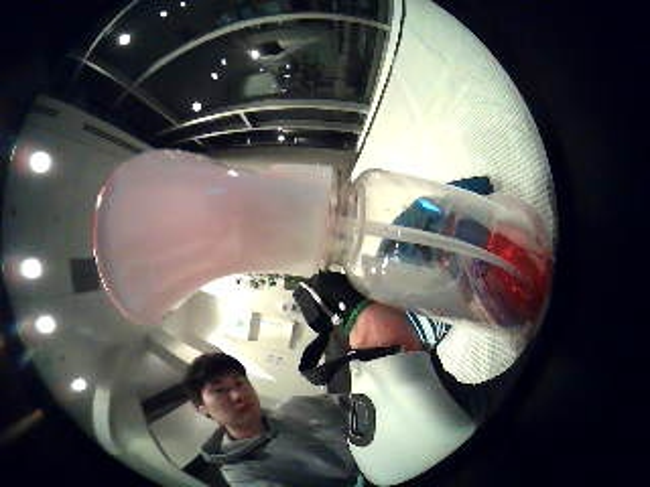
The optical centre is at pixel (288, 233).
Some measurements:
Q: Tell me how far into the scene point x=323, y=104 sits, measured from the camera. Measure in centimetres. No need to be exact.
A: 174 centimetres
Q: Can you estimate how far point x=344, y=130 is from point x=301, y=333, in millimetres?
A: 3633 millimetres
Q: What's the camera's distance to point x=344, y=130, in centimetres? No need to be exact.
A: 221 centimetres
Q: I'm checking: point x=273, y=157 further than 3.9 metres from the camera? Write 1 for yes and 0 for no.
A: 0
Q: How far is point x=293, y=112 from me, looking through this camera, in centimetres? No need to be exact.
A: 213 centimetres
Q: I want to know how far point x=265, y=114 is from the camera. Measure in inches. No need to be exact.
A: 86 inches
